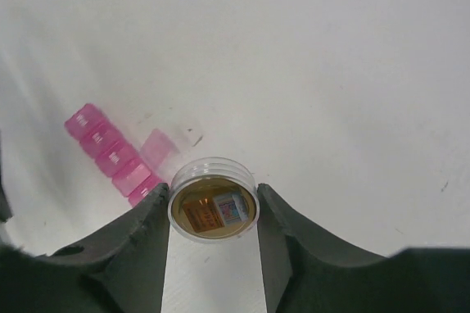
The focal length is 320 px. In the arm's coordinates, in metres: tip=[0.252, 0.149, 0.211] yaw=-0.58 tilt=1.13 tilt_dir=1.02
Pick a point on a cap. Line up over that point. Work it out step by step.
Cap: pixel (213, 203)
Going straight down, the gripper lands at: (215, 189)
Gap right in the image: about 0.001 m
Gap up in the image: about -0.007 m
Image right, in the arm's axes = (cos(yaw), sin(yaw)) = (cos(-0.58), sin(-0.58)) = (0.836, -0.548)
Image up, in the arm's axes = (-sin(yaw), cos(yaw)) = (0.548, 0.836)
Move = gap right * image right + gap up * image up = 0.001 * (0.836, -0.548) + (-0.007) * (0.548, 0.836) = (-0.003, -0.006) m
Target = tip + move = (0.252, 0.149) + (-0.003, -0.006) = (0.249, 0.143) m
Length of the move = sqrt((-0.003)^2 + (-0.006)^2) = 0.007 m
Lined up before moving (within 0.02 m)? 0.007 < 0.02, so yes
